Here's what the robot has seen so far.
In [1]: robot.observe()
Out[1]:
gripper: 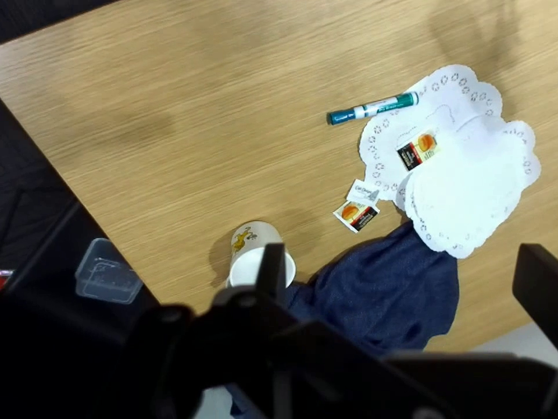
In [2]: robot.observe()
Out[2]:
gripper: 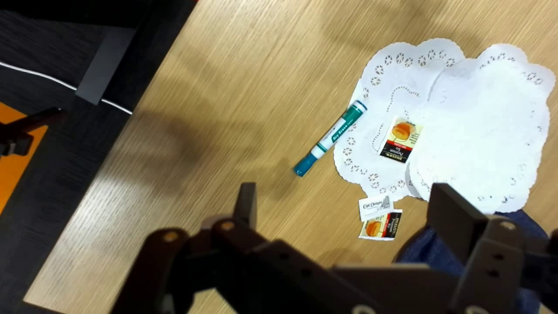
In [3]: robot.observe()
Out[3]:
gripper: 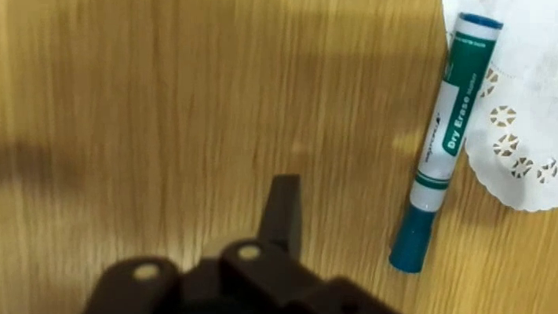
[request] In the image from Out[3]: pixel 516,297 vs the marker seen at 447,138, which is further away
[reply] pixel 516,297
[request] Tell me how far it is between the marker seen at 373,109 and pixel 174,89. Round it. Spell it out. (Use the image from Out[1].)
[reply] twenty-six centimetres
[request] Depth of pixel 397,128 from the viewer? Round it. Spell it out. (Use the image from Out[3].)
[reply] twenty-seven centimetres
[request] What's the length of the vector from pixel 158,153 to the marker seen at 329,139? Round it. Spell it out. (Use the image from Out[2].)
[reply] twenty-two centimetres
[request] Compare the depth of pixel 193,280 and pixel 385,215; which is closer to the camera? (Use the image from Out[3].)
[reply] pixel 193,280
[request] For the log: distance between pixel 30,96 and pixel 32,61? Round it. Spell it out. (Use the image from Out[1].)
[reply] four centimetres
